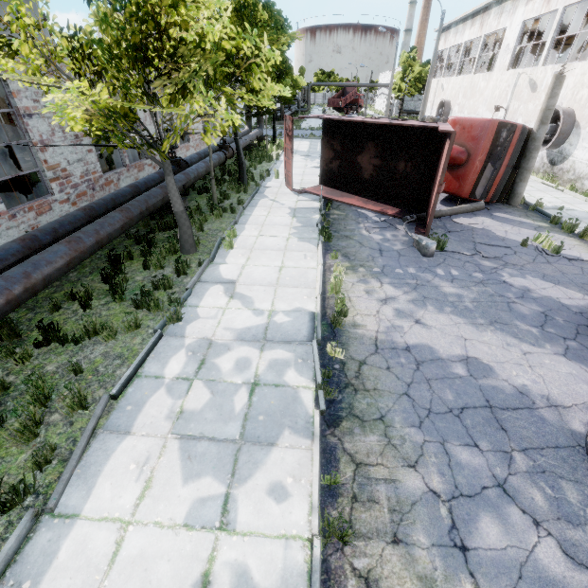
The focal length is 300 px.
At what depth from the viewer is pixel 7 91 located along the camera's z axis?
27.0 feet

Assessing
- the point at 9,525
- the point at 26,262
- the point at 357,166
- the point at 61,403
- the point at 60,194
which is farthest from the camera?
the point at 357,166

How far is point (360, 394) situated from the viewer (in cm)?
481

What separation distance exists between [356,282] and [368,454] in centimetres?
439

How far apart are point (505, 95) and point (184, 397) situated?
28202 millimetres

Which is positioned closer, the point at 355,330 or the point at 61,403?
the point at 61,403

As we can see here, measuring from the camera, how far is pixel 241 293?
7.18 metres

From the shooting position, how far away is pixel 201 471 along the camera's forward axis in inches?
151

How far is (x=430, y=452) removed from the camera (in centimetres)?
405

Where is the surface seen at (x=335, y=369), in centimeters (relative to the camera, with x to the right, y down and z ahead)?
(72, 130, 523)

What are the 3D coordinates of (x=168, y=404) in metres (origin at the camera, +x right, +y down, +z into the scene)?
(-1.91, 1.68, 4.62)

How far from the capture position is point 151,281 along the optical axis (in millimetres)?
7056

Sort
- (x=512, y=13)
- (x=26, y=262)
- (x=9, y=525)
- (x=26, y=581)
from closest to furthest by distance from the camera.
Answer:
(x=26, y=581) → (x=9, y=525) → (x=26, y=262) → (x=512, y=13)

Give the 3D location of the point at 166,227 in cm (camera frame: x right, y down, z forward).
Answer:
(-426, -222, 1013)

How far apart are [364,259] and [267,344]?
4.30 meters

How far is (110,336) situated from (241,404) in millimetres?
3038

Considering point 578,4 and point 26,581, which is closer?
point 26,581

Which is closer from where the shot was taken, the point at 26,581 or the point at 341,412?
the point at 26,581

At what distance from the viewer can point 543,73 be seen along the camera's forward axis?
1763cm

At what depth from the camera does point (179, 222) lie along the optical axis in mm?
8410

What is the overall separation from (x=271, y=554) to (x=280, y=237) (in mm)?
8193

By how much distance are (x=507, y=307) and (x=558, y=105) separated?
1596 centimetres

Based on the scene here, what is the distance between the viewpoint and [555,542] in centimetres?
324
